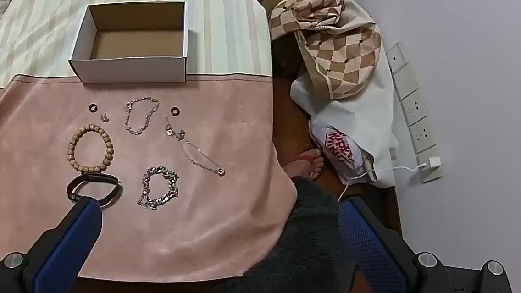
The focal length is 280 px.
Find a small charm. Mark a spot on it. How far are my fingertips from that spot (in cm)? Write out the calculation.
Where the fingertips would meet: at (223, 195), depth ≈ 12.9 cm
Small charm: at (170, 175), depth ≈ 38.5 cm
Forward = object depth - fingertip depth = 38.5 - 12.9 = 25.6 cm
Right of the fingertips ≈ -7.2 cm
Down from the fingertips ≈ 4.5 cm
Distance = √(forward² + right² + down²) = √(25.6² + (-7.2)² + 4.5²) = 27.0 cm
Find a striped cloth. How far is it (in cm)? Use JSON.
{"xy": [37, 30], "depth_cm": 45.7}
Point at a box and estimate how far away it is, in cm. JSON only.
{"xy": [129, 41], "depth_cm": 47.3}
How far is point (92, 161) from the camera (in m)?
0.384
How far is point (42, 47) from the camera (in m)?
0.432
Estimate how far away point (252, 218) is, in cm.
37.3
